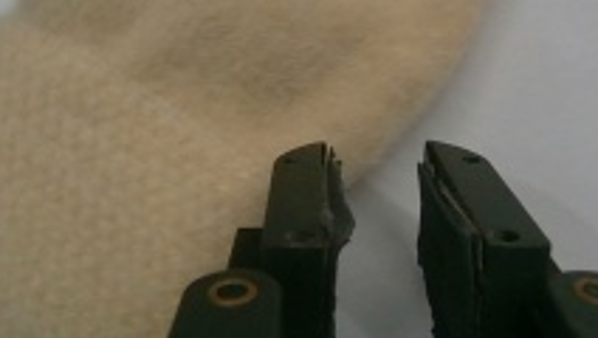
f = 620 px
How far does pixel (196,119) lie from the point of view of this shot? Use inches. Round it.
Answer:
5 inches
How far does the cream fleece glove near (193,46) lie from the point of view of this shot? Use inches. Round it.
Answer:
5 inches
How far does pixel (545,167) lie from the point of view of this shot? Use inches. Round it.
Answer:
5 inches
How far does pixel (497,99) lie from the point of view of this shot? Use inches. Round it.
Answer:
5 inches
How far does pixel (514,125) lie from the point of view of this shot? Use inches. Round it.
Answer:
5 inches
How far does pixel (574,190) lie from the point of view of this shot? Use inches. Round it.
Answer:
5 inches
